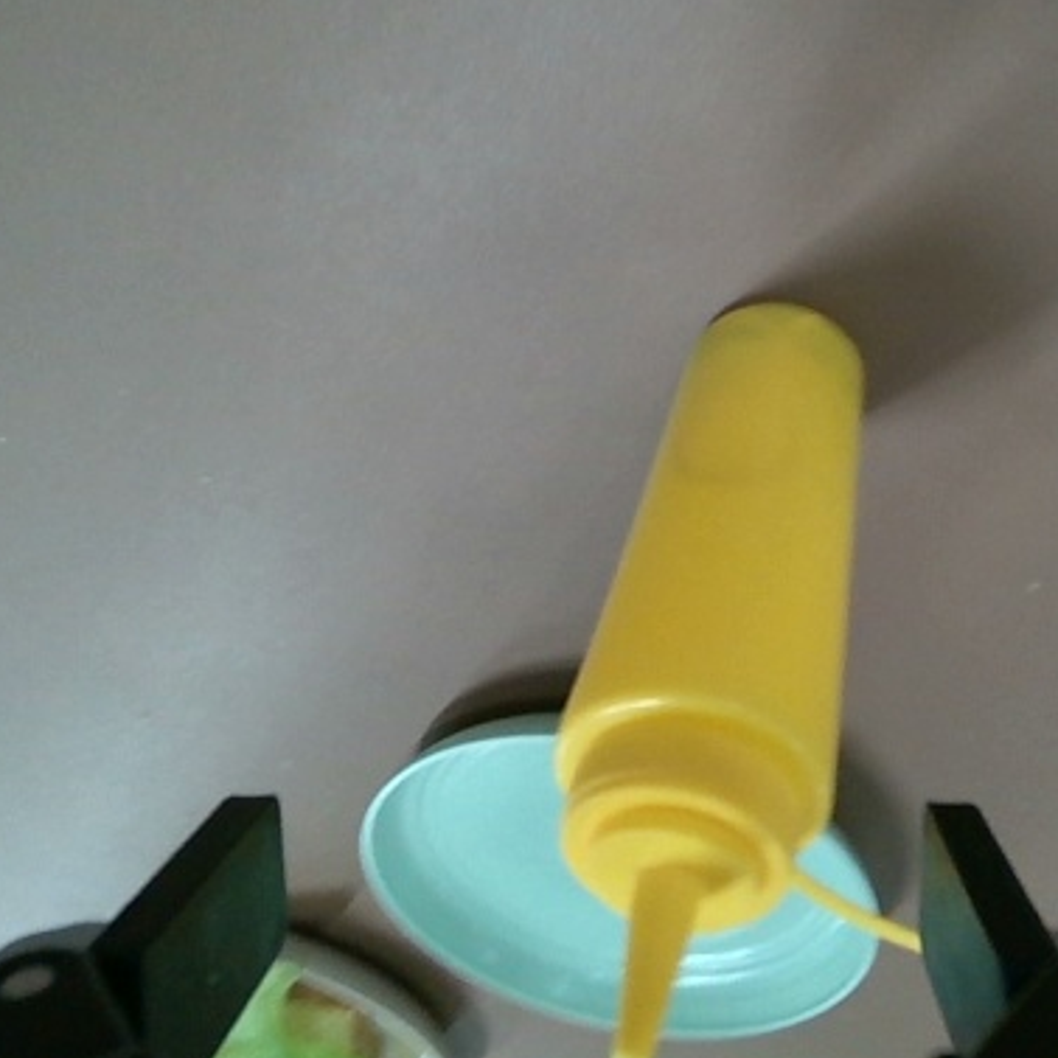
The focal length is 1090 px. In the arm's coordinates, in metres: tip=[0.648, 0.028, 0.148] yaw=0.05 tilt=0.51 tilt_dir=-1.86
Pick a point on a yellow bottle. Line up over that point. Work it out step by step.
Yellow bottle: pixel (700, 728)
Where the gripper would land: (617, 816)
Offset right in the image ~ 0.010 m
Offset up in the image ~ 0.007 m
Image right, in the arm's axes = (cos(yaw), sin(yaw)) = (cos(0.05), sin(0.05)) = (0.999, 0.050)
Image up, in the arm's axes = (-sin(yaw), cos(yaw)) = (-0.050, 0.999)
Move = offset right * image right + offset up * image up = 0.010 * (0.999, 0.050) + 0.007 * (-0.050, 0.999) = (0.010, 0.007) m
New position = tip + move = (0.648, 0.028) + (0.010, 0.007) = (0.658, 0.035) m
Length of the move = sqrt(0.010**2 + 0.007**2) = 0.012 m
Lined up to begin with (within 0.02 m)? 0.012 < 0.02, so yes
